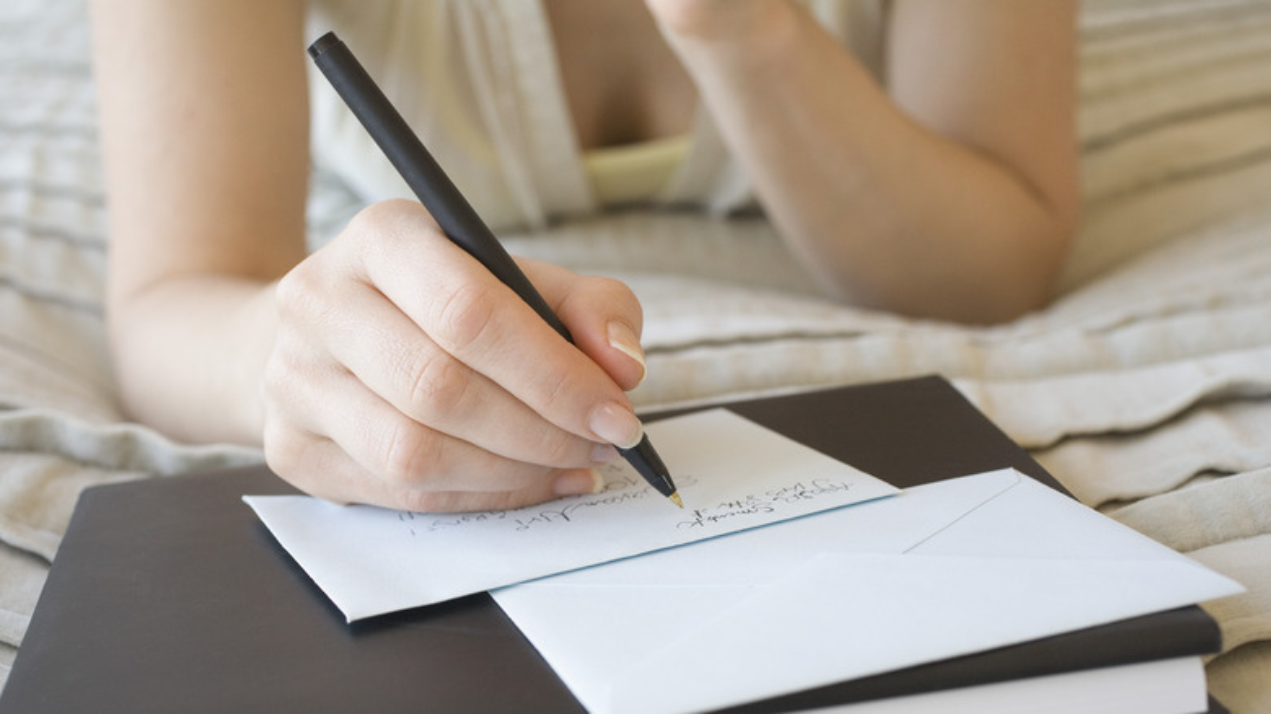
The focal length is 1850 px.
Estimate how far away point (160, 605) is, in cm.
40.2
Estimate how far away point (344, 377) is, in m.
0.429
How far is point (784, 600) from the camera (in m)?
0.380
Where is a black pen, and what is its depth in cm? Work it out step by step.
Location: (450, 206)
Opposite edges: (316, 39), (681, 506)
Size in pixels = √((681 − 316)² + (506 − 39)²) = 593 px
Physical size ≈ 13.2 cm
Depth = focal length × physical size / size in pixels = 1850 × 13.2 / 593 = 41.2 cm
